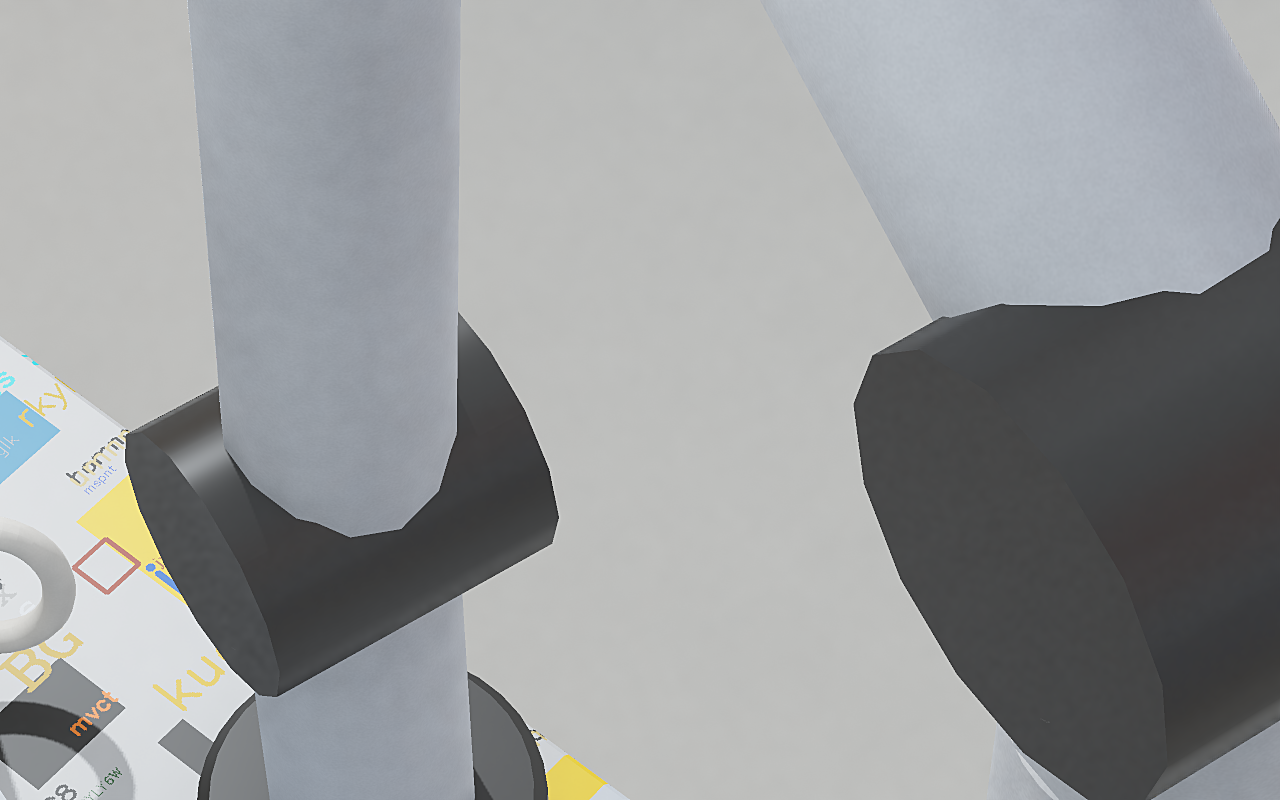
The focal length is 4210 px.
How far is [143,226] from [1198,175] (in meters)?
1.795

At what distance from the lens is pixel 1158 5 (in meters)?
0.622

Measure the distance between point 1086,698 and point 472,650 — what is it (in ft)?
5.235

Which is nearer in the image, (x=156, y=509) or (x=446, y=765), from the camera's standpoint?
(x=156, y=509)

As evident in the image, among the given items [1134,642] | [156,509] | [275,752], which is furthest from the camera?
[275,752]

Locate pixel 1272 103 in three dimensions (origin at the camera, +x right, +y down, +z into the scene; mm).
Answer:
(365, -171, 2427)

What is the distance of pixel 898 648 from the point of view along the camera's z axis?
2213mm

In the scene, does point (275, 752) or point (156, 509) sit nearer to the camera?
point (156, 509)

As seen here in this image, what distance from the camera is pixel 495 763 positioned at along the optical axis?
4.034ft

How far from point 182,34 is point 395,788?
134.3 cm

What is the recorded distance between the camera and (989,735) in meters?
2.182

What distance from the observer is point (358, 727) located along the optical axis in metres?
1.137

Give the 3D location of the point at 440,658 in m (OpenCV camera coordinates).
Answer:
(-0.054, 0.069, 1.132)

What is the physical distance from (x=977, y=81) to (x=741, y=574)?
163.0 cm

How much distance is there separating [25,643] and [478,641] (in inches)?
37.77

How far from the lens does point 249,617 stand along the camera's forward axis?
1.064 meters

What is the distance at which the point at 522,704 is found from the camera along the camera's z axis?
2193 mm

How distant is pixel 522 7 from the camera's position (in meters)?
2.469

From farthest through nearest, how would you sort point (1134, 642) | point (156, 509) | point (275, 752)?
point (275, 752), point (156, 509), point (1134, 642)

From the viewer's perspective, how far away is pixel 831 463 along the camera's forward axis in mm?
2281

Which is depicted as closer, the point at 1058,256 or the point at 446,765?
the point at 1058,256

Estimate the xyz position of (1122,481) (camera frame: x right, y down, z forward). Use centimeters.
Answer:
(6.9, 1.2, 59.8)

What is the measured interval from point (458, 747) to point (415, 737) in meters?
0.032
